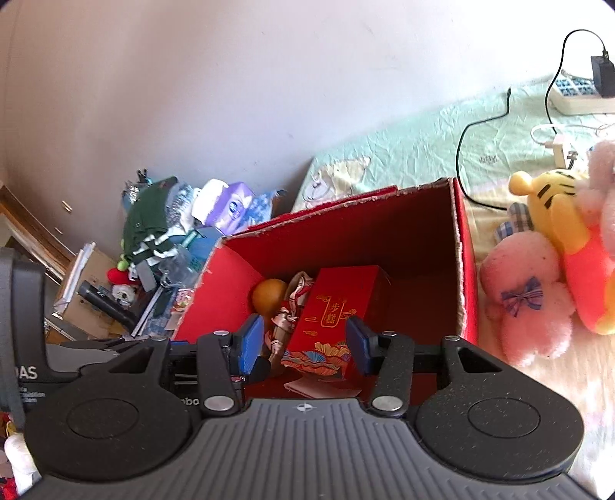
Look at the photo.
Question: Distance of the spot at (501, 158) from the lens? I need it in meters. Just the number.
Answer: 0.344

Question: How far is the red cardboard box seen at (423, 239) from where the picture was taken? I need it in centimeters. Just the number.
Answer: 26.4

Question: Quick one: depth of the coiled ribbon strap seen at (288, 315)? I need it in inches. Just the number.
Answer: 13.2

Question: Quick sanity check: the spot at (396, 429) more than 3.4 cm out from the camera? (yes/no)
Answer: Yes.

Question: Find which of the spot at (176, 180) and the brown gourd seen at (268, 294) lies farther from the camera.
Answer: spot at (176, 180)

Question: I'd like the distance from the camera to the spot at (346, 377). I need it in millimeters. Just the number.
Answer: 244

